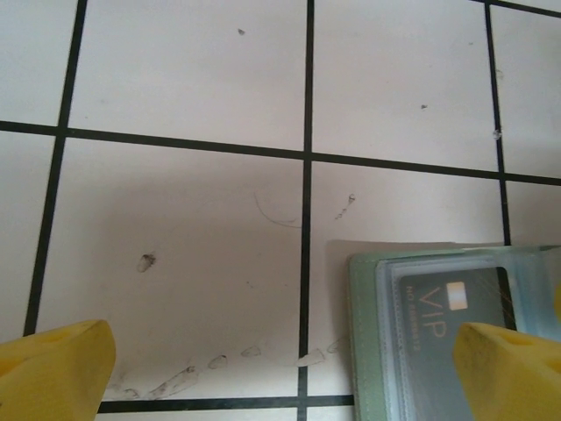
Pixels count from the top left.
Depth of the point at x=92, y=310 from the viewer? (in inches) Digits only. 5.0
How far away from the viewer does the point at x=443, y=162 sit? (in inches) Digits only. 6.5
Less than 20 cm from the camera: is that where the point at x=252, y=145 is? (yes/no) yes
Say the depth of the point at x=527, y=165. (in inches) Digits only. 6.9
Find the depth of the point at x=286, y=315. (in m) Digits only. 0.139
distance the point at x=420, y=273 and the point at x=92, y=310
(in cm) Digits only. 12.8
